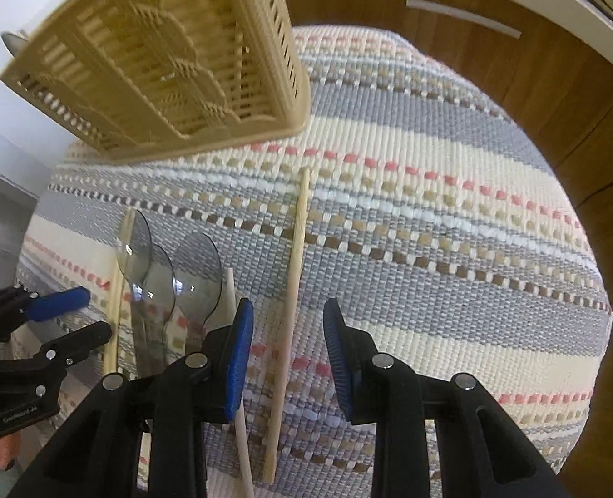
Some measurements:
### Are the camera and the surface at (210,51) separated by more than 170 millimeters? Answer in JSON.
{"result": false}

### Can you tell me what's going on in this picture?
A black gripper with blue-tinted fingers reaches over a striped woven mat holding spoons, chopstick-like sticks and part of a tan plastic basket.

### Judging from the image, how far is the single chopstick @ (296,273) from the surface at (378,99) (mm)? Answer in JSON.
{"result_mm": 138}

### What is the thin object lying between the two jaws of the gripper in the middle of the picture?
It is a light-coloured wooden stick that looks like a chopstick.

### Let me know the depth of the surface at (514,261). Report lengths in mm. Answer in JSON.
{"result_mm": 140}

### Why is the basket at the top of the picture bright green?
It's actually tan or beige.

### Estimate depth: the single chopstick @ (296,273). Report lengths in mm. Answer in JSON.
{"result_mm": 157}

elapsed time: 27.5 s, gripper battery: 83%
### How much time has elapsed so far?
The elapsed time is 27.5 seconds.

